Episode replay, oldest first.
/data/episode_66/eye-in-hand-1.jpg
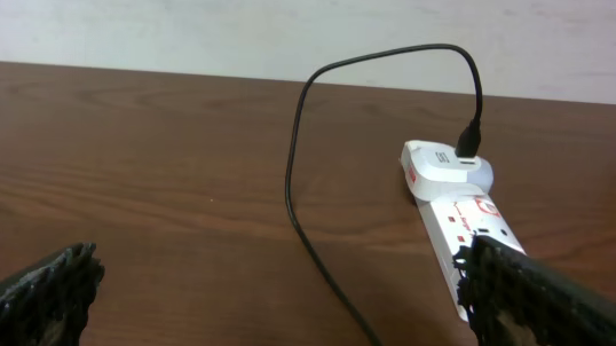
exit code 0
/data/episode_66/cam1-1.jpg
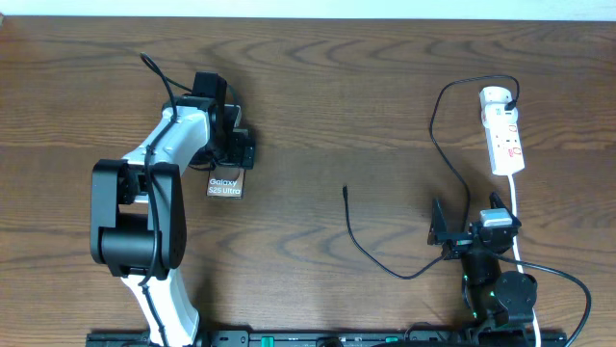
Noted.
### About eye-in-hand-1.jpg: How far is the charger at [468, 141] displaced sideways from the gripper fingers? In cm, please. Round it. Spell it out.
right by eighteen centimetres

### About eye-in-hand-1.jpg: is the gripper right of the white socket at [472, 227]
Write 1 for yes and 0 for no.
0

